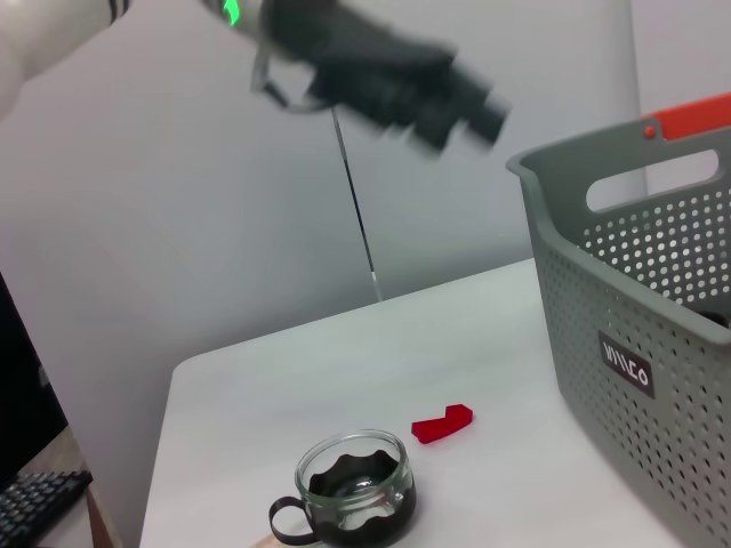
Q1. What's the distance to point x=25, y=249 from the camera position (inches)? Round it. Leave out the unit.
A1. 30

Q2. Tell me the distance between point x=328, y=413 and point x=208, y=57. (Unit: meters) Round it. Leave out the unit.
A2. 0.40

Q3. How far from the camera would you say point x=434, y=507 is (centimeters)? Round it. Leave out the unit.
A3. 46

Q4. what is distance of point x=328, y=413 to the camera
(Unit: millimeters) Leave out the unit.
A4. 602

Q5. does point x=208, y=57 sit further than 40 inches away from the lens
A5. No

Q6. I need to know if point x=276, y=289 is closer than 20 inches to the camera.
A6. No

